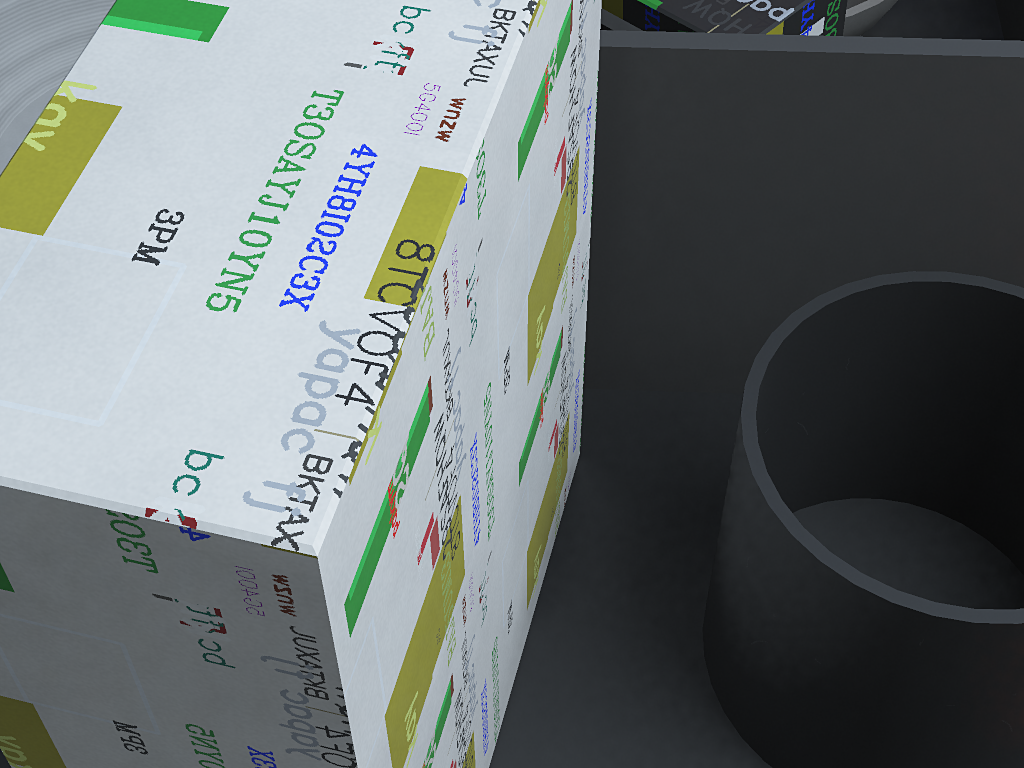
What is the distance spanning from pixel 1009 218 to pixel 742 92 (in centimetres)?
7.7

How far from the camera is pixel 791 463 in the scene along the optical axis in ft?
1.26

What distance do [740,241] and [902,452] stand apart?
0.07 metres

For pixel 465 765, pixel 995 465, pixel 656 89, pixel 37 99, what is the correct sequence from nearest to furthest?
pixel 465 765 → pixel 656 89 → pixel 995 465 → pixel 37 99

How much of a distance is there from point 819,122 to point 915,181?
30mm

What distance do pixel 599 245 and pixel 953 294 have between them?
0.293ft

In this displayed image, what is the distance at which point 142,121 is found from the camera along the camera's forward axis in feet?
0.74

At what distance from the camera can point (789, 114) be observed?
1.163ft

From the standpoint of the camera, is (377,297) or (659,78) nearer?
(377,297)

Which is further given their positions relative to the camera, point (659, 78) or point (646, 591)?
point (646, 591)

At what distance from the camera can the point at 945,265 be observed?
0.39 meters

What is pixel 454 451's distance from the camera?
24.8cm

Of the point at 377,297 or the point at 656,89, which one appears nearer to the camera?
the point at 377,297

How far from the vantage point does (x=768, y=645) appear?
33.4 cm

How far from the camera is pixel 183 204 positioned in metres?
0.21

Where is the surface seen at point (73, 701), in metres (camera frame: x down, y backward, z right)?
(0.047, -0.232, -0.065)

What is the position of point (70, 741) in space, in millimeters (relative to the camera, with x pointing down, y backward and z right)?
(56, -245, -69)

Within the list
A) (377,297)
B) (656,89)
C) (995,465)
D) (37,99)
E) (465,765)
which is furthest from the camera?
(37,99)

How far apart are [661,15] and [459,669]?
0.20m

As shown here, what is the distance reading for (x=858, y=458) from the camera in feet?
1.29

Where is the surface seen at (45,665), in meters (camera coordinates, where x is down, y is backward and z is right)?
(0.040, -0.225, -0.067)

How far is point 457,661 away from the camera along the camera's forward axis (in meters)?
0.29

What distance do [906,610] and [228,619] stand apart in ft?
0.47
